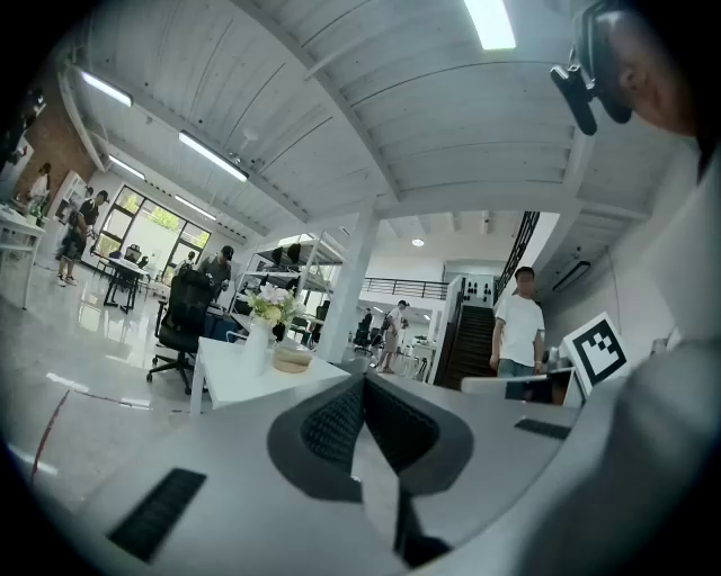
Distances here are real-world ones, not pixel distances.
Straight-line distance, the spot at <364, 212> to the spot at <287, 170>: 1.3 metres.
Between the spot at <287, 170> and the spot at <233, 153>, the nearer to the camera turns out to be the spot at <233, 153>.
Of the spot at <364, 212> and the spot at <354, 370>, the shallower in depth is the spot at <354, 370>.
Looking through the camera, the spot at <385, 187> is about 1.8 metres away.
